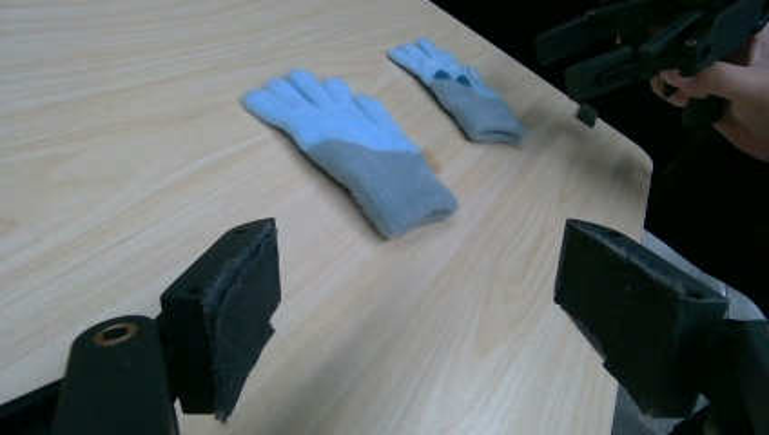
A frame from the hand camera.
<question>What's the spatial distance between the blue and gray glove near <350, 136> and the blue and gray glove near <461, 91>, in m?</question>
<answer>roughly 0.129 m</answer>
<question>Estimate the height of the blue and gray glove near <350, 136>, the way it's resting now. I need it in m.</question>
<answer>roughly 0.017 m</answer>
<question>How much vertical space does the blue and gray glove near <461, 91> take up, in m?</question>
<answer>roughly 0.015 m</answer>
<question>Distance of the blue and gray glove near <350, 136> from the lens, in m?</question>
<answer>roughly 0.226 m</answer>
